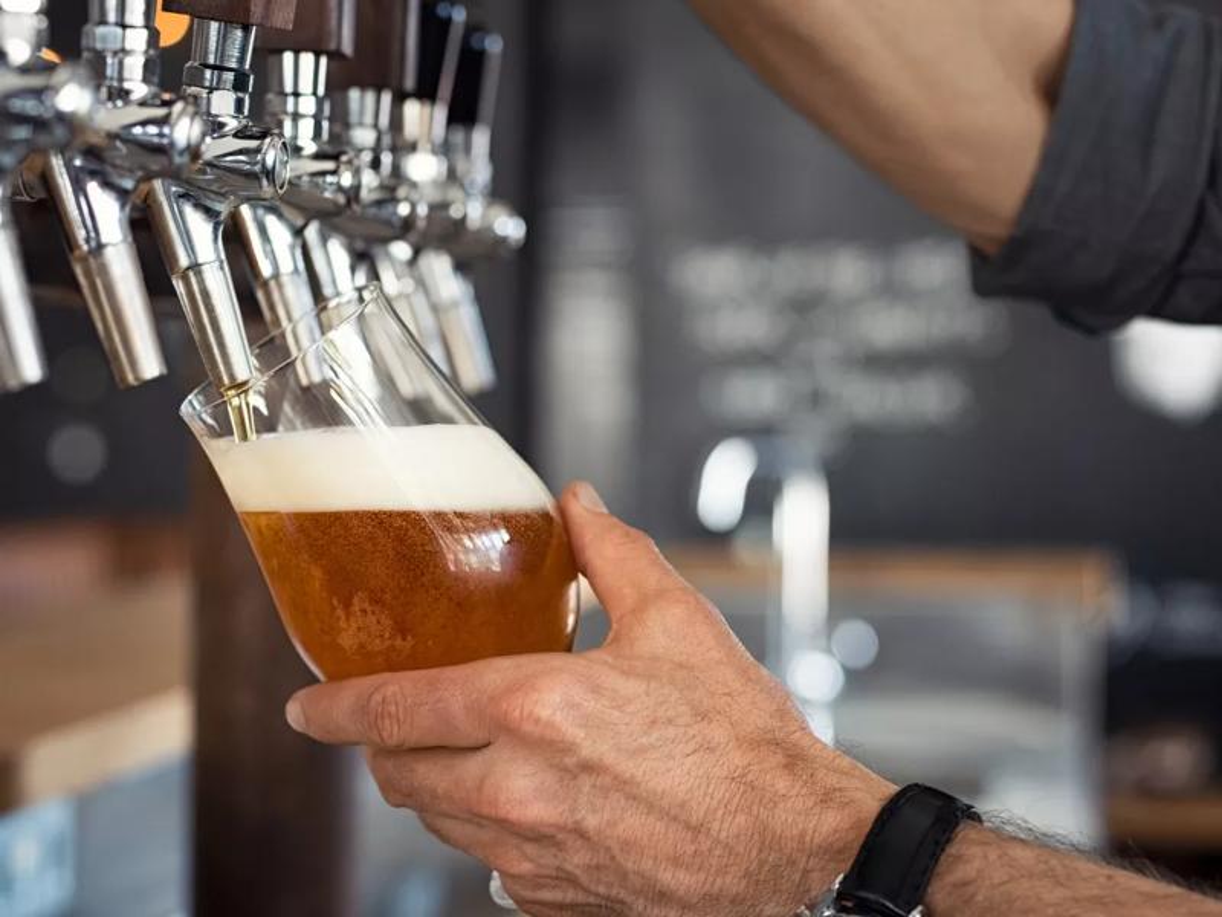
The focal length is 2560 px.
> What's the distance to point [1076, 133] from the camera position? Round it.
117 cm.
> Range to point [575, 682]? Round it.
85 cm.
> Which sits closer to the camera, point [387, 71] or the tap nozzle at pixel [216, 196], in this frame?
The tap nozzle at pixel [216, 196].
